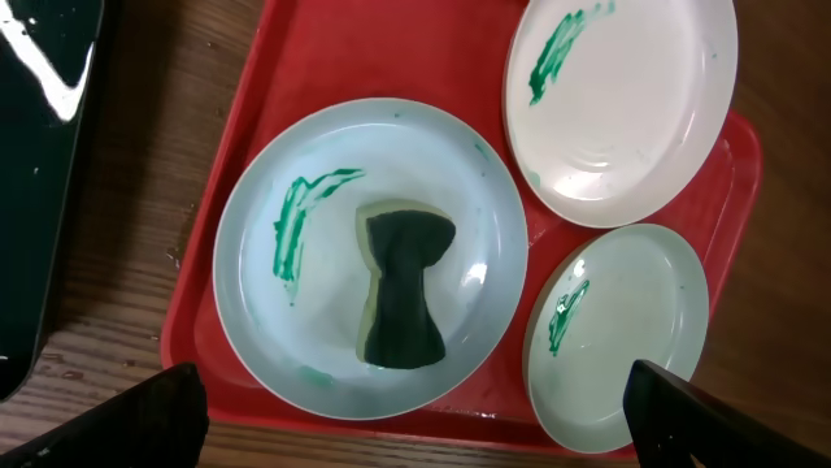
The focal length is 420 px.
(1) Keeping the white plate at pixel x=616, y=118 where it is, which way must the tray at pixel x=342, y=51 be moved to reach it, right or left?
Solution: Right
(2) Which vertical image direction gets the gripper out of the way of the white plate at pixel x=616, y=118?
Solution: Down
